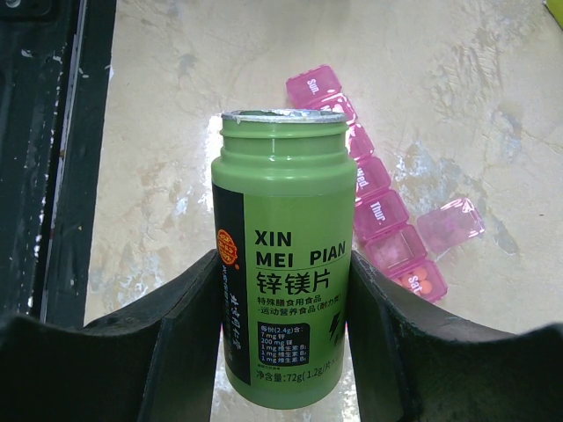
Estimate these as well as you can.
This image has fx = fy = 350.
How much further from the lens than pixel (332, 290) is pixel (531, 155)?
6.5 in
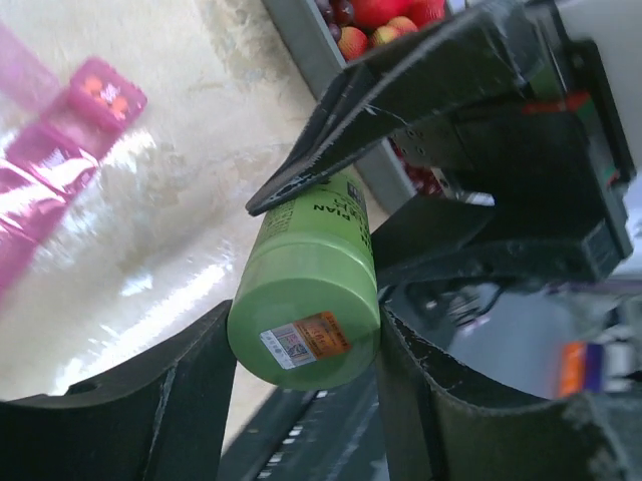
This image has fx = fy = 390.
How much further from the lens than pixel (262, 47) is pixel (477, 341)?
7.8 in
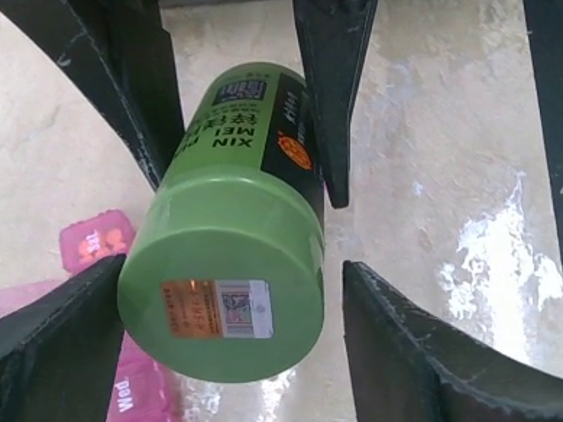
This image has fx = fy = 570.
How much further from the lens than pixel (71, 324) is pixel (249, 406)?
7.3 in
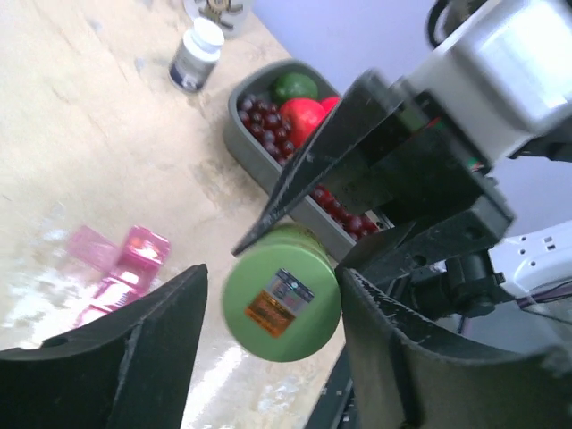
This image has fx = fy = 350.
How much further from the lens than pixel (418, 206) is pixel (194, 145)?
10.3 in
